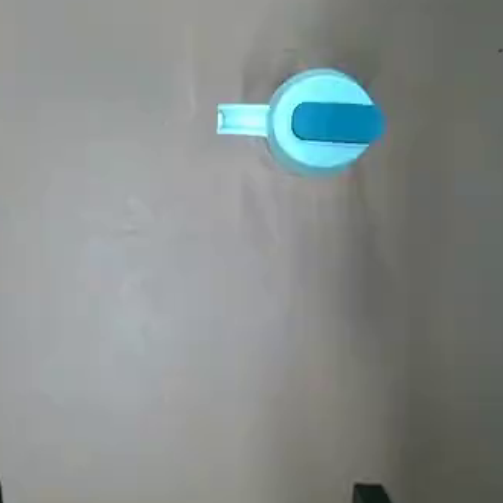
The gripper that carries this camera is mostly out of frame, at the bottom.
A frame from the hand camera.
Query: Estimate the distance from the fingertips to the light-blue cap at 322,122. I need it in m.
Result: 0.251 metres
